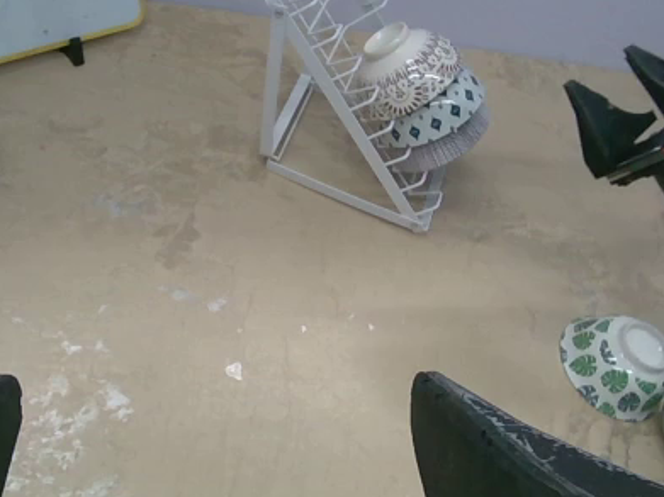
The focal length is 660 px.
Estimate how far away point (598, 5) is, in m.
0.929
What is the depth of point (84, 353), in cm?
58.3
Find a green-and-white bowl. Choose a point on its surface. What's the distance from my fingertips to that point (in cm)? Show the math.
Where the fingertips would meet: pixel (214, 387), depth: about 14.8 cm
Green-and-white bowl: pixel (613, 355), depth: about 65.9 cm
Ahead = object depth - fingertip depth = 65.9 - 14.8 = 51.1 cm
Right of the fingertips: about 37.3 cm
Down from the fingertips: about 5.5 cm
Distance = sqrt(ahead^2 + right^2 + down^2) = sqrt(51.1^2 + 37.3^2 + 5.5^2) = 63.5 cm
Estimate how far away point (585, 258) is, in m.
0.786
